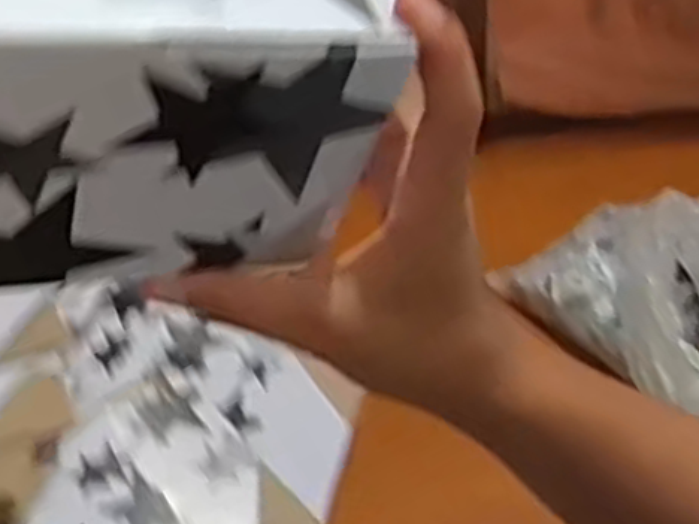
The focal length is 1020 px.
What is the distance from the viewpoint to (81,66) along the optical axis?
234mm

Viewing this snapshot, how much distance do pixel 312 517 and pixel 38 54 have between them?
63.5 cm

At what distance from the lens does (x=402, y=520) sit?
789 millimetres

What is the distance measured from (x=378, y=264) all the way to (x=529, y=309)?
0.661m

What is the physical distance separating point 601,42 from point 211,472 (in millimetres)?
663

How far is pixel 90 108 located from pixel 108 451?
60.7 cm

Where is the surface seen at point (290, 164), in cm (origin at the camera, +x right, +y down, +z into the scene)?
(-1.7, -2.8, 28.9)

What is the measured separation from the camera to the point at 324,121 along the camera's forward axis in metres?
0.276

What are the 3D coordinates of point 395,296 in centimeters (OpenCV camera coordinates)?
(1.4, 1.0, 31.8)

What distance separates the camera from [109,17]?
235 millimetres

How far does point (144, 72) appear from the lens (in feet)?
0.791

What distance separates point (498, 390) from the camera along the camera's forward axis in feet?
1.128

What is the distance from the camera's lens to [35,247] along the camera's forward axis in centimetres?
29.3

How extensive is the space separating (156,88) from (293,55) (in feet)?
0.114

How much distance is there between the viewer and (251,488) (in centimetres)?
82.1

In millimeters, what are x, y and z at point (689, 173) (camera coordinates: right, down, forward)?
(411, -107, 1222)

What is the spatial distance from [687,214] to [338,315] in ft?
2.056

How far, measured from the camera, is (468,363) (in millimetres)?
339
